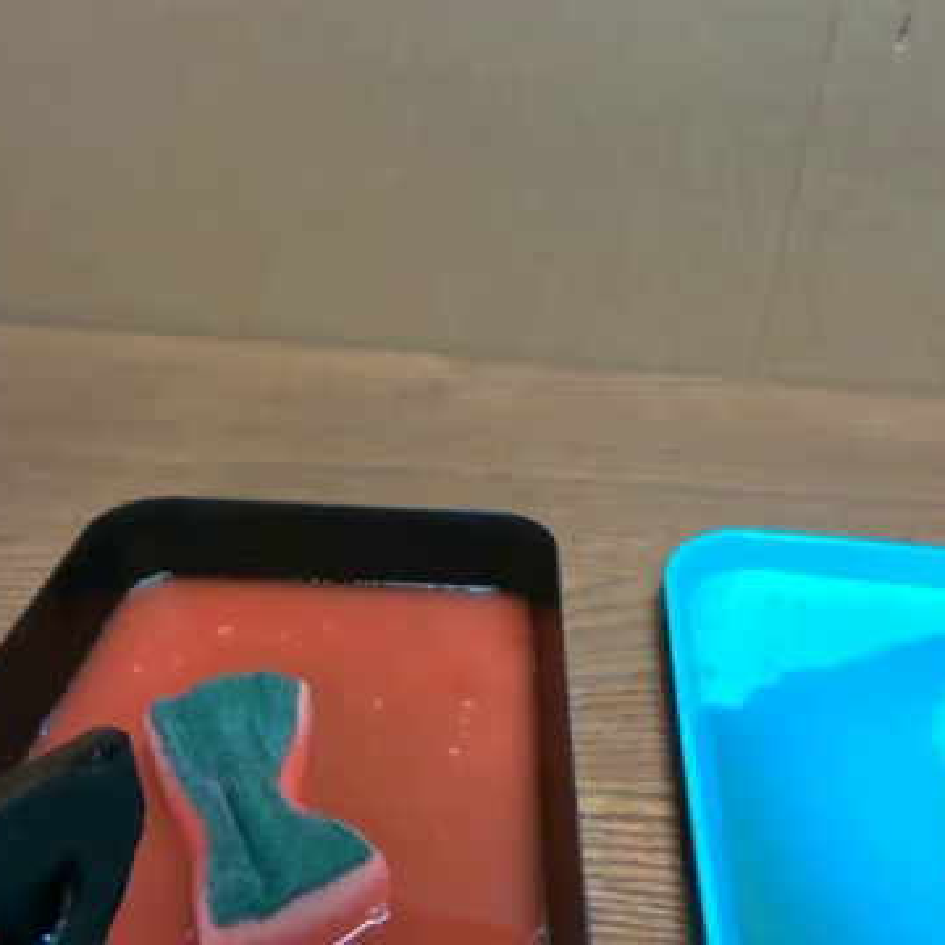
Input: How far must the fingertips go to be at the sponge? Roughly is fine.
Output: Approx. 165 mm.
